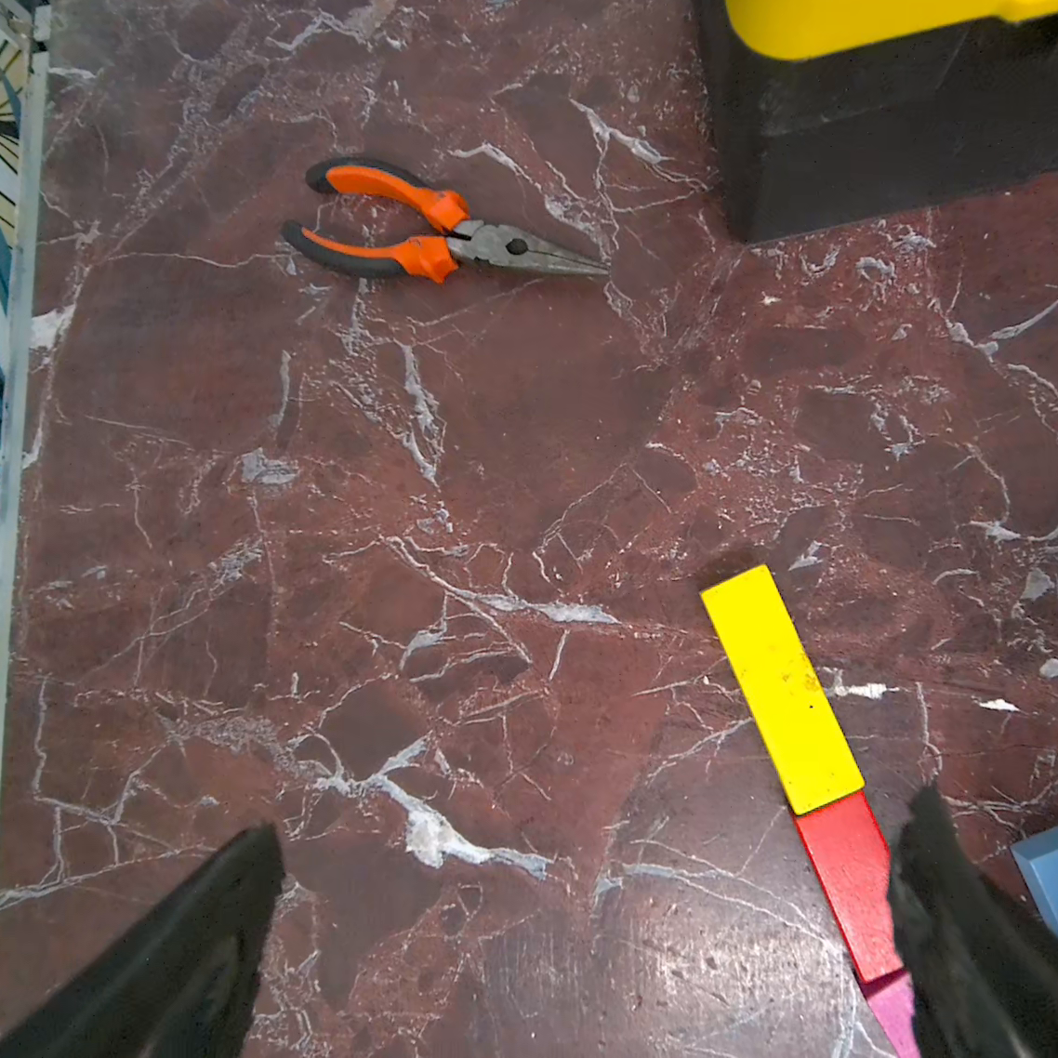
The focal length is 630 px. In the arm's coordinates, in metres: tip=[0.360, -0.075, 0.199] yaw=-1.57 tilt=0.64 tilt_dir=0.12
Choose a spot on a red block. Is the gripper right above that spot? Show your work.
Red block: pixel (839, 831)
Spot straight below the gripper: (619, 690)
Gap right in the picture ~ 0.086 m
Gap up in the picture ~ -0.048 m
Picture right, in the arm's axes = (cos(yaw), sin(yaw)) = (cos(-1.57), sin(-1.57)) = (0.001, -1.000)
Picture up, in the arm's axes = (-sin(yaw), cos(yaw)) = (1.000, 0.001)
Move = gap right * picture right + gap up * picture up = 0.086 * (0.001, -1.000) + (-0.048) * (1.000, 0.001) = (-0.048, -0.086) m
Goal = tip + move = (0.360, -0.075) + (-0.048, -0.086) = (0.312, -0.161) m
Length of the move = sqrt((-0.048)**2 + (-0.086)**2) = 0.098 m
Lined up (within 0.02 m)? 0.098 >= 0.02, so no
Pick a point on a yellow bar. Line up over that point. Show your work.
Yellow bar: pixel (796, 719)
Spot straight below the gripper: (619, 690)
Gap right in the picture ~ 0.072 m
Gap up in the picture ~ -0.009 m
Picture right, in the arm's axes = (cos(yaw), sin(yaw)) = (cos(-1.57), sin(-1.57)) = (0.001, -1.000)
Picture up, in the arm's axes = (-sin(yaw), cos(yaw)) = (1.000, 0.001)
Move = gap right * picture right + gap up * picture up = 0.072 * (0.001, -1.000) + (-0.009) * (1.000, 0.001) = (-0.009, -0.072) m
Goal = tip + move = (0.360, -0.075) + (-0.009, -0.072) = (0.351, -0.147) m
Length of the move = sqrt((-0.009)**2 + (-0.072)**2) = 0.073 m
Lined up before the move (within 0.02 m)? 0.073 >= 0.02, so no
